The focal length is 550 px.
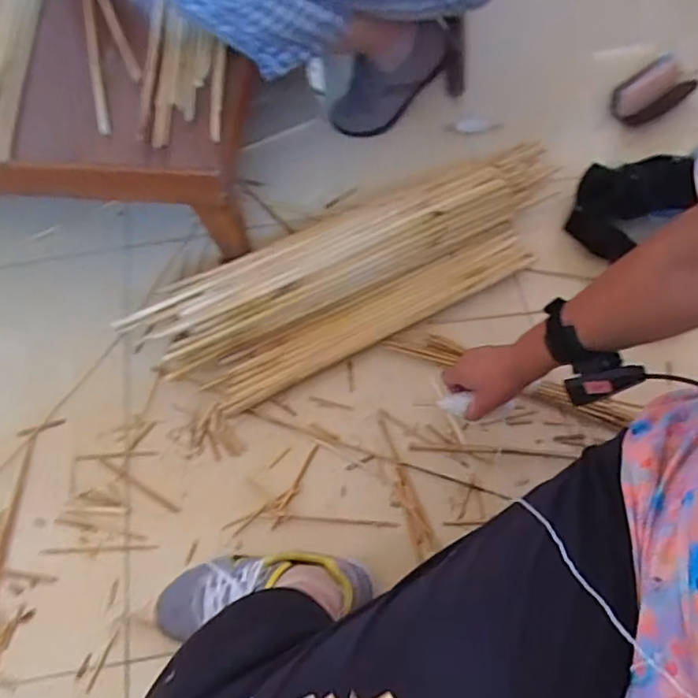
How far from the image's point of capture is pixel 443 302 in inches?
31.54

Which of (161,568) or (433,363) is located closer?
(161,568)

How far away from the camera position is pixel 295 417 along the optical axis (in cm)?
74.6

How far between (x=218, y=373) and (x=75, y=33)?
1.449 ft

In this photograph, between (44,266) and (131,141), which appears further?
(44,266)

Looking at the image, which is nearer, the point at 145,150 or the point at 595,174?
the point at 145,150

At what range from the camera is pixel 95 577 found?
0.668 meters

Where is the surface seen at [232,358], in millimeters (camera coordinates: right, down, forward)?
(-162, 13, 756)

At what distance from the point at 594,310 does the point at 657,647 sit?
0.921ft

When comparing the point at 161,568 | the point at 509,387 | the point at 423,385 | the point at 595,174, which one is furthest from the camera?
the point at 595,174

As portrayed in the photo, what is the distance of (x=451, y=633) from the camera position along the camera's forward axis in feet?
0.993

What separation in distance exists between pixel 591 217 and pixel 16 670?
962mm

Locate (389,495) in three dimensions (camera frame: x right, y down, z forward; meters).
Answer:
(0.052, 0.189, 0.701)

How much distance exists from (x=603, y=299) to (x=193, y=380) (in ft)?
1.741

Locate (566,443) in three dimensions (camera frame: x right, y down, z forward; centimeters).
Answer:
(28.9, 12.6, 72.7)

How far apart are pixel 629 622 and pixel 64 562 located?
0.648m

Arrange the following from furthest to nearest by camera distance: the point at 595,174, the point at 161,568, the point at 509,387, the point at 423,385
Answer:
the point at 595,174
the point at 423,385
the point at 161,568
the point at 509,387

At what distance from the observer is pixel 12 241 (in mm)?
870

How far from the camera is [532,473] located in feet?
2.300

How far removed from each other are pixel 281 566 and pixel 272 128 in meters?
0.833

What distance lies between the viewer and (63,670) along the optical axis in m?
0.629

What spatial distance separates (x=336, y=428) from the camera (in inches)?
28.94

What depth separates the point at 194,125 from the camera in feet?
2.051
